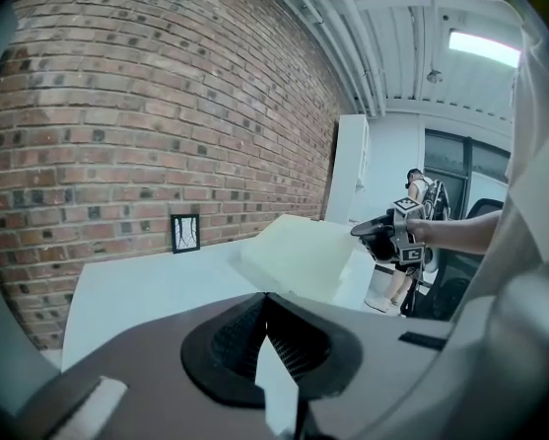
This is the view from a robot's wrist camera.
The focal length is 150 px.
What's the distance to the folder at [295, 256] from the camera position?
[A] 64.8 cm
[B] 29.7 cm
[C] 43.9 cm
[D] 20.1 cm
C
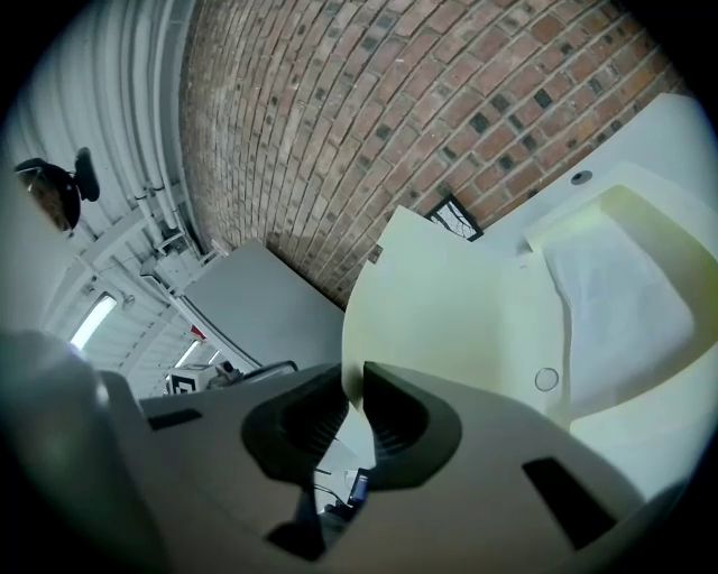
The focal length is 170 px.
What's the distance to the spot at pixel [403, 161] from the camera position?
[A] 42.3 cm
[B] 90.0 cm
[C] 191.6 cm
A
